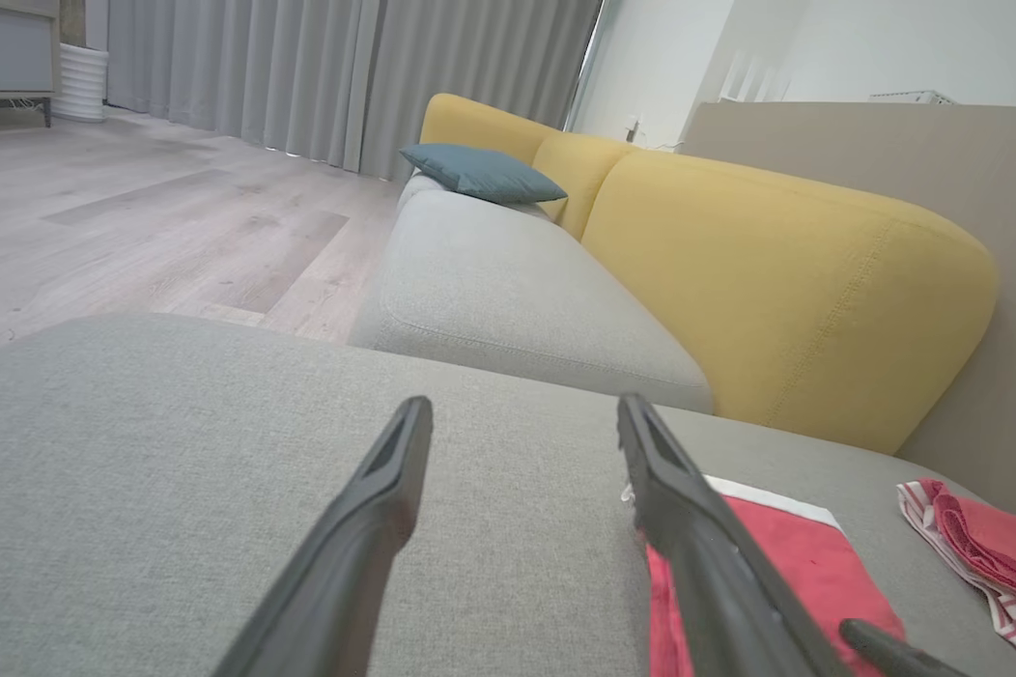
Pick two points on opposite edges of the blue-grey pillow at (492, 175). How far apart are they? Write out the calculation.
Actual size ≈ 65.8 cm
Opposite edges: (401, 150), (566, 196)
Size in pixels = √((566 − 401)² + (196 − 150)²) = 171 px
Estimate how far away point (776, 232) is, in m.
0.768
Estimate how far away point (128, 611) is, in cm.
18.7
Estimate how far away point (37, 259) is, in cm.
109.7
